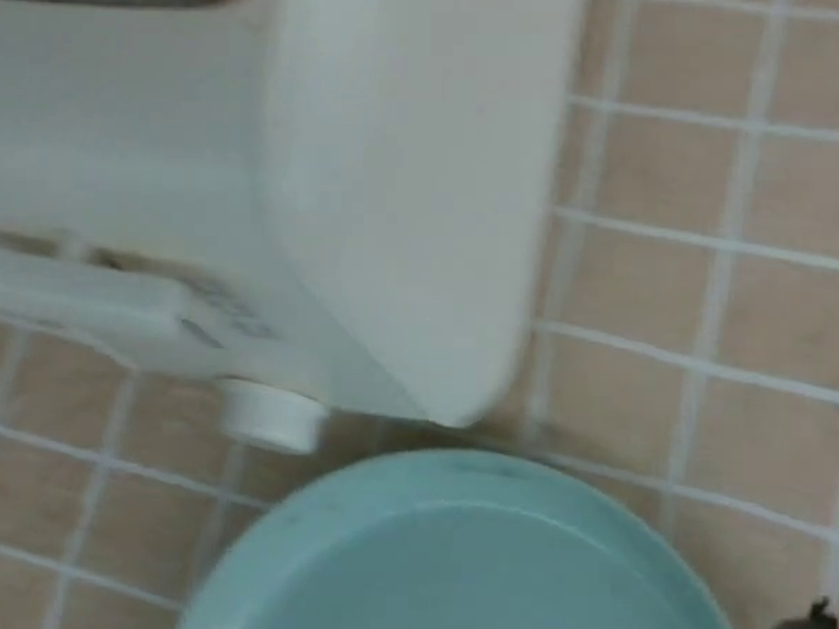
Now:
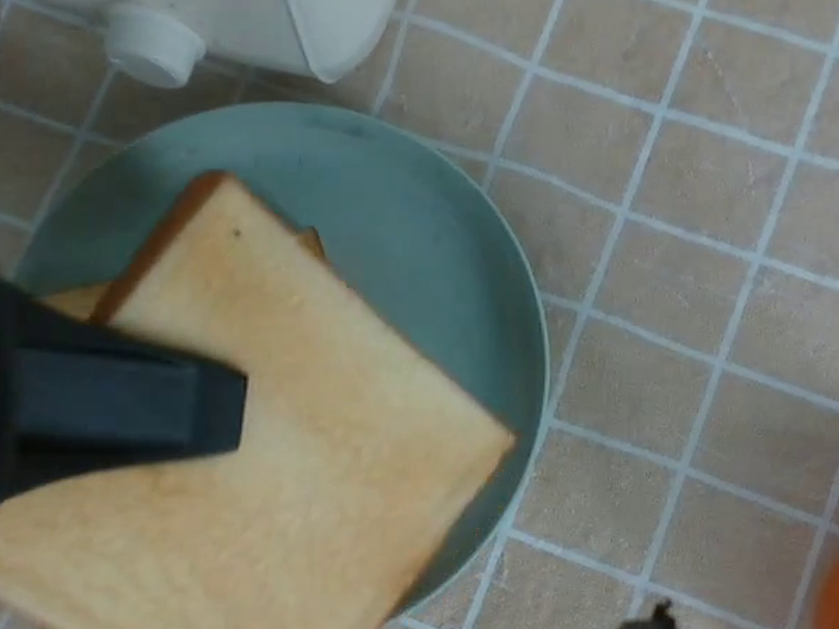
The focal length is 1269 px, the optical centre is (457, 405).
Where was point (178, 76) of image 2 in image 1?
[297, 444]
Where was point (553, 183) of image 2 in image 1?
[740, 505]
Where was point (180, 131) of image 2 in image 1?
[316, 492]
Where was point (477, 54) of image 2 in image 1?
[634, 358]
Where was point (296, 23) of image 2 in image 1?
[402, 384]
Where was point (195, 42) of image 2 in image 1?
[311, 409]
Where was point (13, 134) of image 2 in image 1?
[149, 502]
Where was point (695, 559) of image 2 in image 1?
out of view
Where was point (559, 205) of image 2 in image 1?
[750, 532]
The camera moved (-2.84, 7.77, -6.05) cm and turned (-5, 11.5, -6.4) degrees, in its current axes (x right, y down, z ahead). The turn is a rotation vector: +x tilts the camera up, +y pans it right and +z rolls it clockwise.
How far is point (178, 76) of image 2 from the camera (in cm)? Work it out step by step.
Same point in image 1: (297, 444)
Lens distortion: small
Without the rotation = (297, 444) rotated by (5, -11.5, 6.4) degrees = (30, 299)
Parallax in y = 299 − 76 = 223 px
Pixels from centre = 299 − 405 = -106 px
Depth = (focal length × move down − pixels from centre × move ahead) ÷ parallax = (1269 × 7.77 − (-106) × (-6.05)) ÷ 223 = (9860.13 − 641.3) ÷ 223 = 9218.83 ÷ 223 = 41.3 cm
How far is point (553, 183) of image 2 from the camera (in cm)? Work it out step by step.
Same point in image 1: (740, 505)
Lens distortion: small
Without the rotation = (740, 505) rotated by (5, -11.5, 6.4) degrees = (474, 409)
Parallax in y = 409 − 183 = 226 px
Pixels from centre = 409 − 405 = 4 px
Depth = (focal length × move down − pixels from centre × move ahead) ÷ parallax = (1269 × 7.77 − 4 × (-6.05)) ÷ 226 = (9860.13 − (-24.2)) ÷ 226 = 9884.33 ÷ 226 = 43.7 cm
